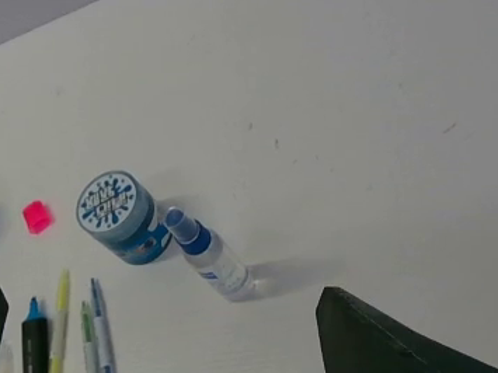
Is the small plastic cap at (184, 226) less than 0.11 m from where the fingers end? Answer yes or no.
no
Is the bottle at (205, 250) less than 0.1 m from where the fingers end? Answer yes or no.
no
